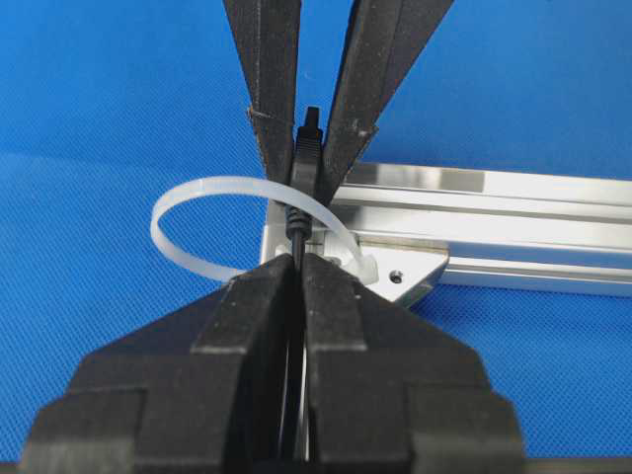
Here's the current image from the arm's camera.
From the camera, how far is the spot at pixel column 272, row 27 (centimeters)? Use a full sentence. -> Relative to the camera, the spot at pixel column 272, row 27 sits at a depth of 13.7 centimeters.
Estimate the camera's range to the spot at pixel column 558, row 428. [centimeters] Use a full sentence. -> From the viewpoint of this photo, the spot at pixel column 558, row 428 is 19.7 centimeters away.
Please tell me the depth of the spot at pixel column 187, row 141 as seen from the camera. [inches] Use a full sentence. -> The spot at pixel column 187, row 141 has a depth from the camera of 10.1 inches.
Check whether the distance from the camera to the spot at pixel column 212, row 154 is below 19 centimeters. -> nope
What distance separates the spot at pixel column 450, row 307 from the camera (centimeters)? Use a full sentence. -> In this image, the depth of the spot at pixel column 450, row 307 is roughly 21.8 centimeters.
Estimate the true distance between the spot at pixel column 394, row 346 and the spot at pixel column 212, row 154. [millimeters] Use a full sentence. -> In the real scene, the spot at pixel column 394, row 346 and the spot at pixel column 212, row 154 are separated by 181 millimeters, point to point.
